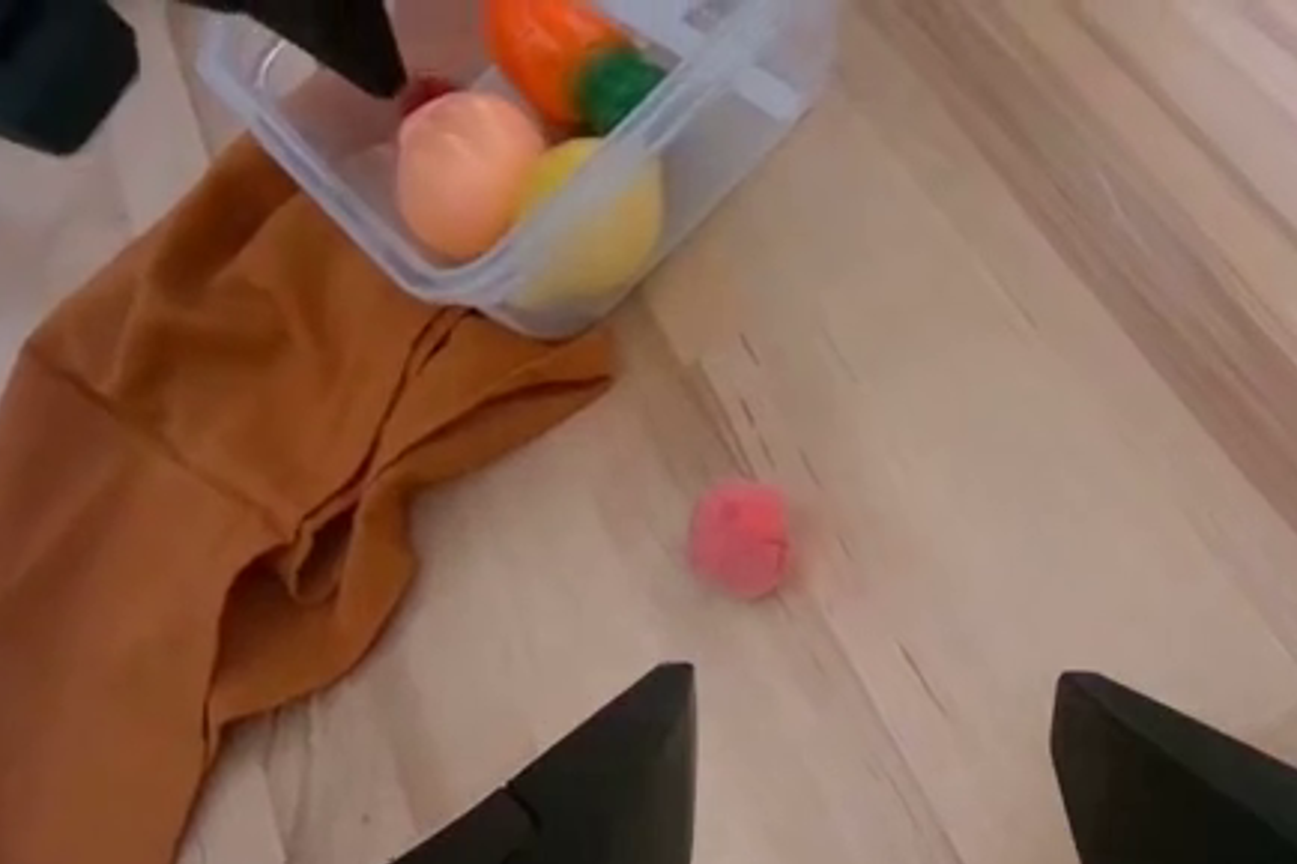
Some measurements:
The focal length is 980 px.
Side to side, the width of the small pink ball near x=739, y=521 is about 1 inch.
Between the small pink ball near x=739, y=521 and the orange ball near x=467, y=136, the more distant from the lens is the orange ball.
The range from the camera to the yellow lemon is 11 inches.
